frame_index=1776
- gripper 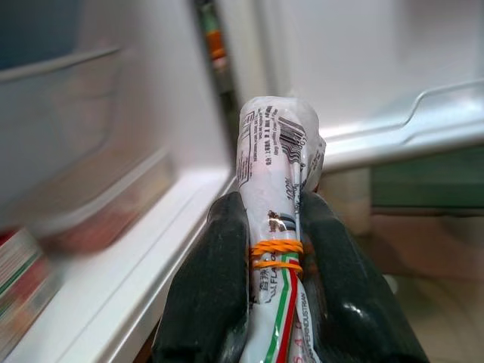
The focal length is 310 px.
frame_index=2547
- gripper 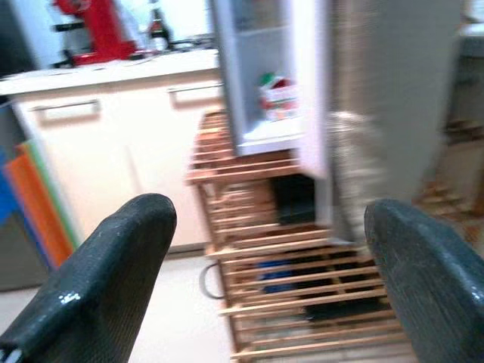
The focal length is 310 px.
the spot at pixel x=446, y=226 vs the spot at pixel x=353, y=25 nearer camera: The spot at pixel x=446, y=226.
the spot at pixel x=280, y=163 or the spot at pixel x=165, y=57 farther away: The spot at pixel x=165, y=57.
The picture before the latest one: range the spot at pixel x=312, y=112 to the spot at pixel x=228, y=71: 12 inches.
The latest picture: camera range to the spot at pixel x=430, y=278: 3 inches.
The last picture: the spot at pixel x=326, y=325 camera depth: 36 inches.
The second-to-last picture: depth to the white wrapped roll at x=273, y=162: 4 inches.
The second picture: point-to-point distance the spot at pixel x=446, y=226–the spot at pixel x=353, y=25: 9 inches.
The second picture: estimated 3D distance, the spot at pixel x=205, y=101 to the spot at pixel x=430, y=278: 38 inches.
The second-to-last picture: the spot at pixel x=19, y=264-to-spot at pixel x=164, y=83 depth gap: 7 inches.
